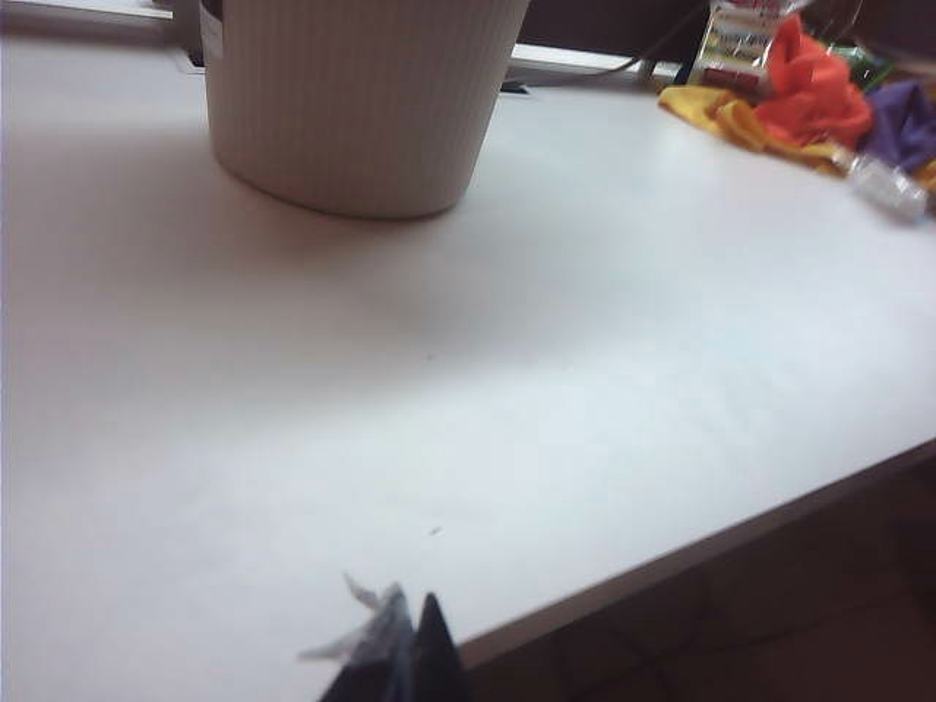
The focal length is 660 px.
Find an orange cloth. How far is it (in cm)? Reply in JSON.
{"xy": [810, 91], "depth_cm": 84.7}
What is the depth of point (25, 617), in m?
0.201
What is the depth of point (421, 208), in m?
0.460
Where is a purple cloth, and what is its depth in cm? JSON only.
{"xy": [907, 125], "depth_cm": 87.1}
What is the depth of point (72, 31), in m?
0.583
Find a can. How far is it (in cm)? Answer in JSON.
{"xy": [353, 103], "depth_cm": 39.1}
